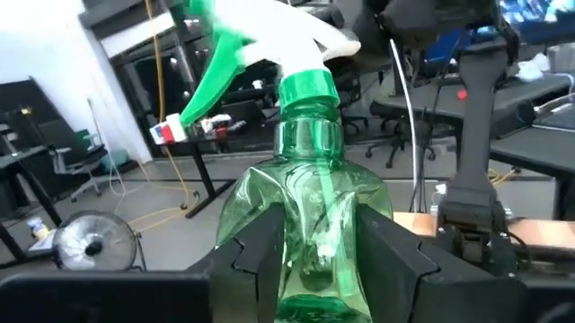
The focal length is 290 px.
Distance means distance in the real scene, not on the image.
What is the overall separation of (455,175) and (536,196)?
6.845ft

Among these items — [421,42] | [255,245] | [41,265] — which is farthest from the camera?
[41,265]

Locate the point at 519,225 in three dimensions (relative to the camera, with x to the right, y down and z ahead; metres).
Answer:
(0.471, 0.126, 0.589)

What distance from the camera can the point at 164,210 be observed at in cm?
325.0

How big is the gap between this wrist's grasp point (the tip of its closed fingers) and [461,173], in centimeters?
47.4

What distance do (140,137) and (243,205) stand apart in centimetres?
561.4

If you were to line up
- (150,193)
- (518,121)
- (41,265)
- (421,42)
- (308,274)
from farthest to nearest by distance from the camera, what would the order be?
1. (150,193)
2. (41,265)
3. (518,121)
4. (421,42)
5. (308,274)

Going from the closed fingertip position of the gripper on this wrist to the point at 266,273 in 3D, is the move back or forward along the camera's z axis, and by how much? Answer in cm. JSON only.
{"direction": "back", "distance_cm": 4.1}

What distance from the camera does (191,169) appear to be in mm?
4318

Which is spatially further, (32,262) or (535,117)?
(32,262)

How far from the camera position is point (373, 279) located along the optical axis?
8.3cm

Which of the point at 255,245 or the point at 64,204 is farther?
the point at 64,204

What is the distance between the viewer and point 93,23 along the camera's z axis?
4294mm

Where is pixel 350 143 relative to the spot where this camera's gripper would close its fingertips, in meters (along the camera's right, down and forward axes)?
(0.748, -0.282, 3.522)

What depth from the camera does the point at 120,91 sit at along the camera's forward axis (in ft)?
15.826

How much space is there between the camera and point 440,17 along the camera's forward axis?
0.219m

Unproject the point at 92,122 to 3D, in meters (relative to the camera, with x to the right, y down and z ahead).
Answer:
(-3.180, -0.671, 4.622)

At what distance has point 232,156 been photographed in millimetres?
4587

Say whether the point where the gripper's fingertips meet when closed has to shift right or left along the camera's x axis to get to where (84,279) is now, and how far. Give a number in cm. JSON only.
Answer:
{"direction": "left", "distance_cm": 3.5}

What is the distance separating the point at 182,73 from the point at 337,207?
15.291 ft

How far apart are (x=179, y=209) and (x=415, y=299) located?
3.395 m

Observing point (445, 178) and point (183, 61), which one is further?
point (183, 61)

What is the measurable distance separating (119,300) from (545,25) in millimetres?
1230

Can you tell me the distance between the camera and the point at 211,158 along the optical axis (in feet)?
15.544

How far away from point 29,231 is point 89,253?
5.100ft

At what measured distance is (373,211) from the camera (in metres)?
0.095

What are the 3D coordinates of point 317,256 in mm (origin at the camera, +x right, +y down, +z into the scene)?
(9, 30, 94)
